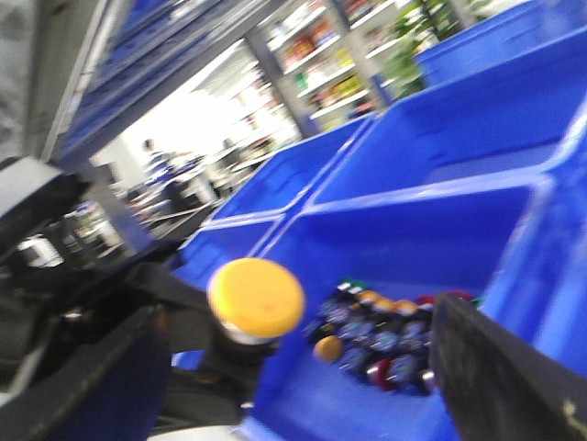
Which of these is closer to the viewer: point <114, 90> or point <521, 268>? point <521, 268>
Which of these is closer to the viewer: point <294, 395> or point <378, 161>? point <294, 395>
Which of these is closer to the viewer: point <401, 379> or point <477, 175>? point <401, 379>
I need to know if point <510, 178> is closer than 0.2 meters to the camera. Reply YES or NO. NO
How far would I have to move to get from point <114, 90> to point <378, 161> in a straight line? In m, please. roughly 0.473 meters
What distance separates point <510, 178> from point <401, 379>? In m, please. roughly 0.255 meters
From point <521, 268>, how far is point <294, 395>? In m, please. roughly 0.421 meters
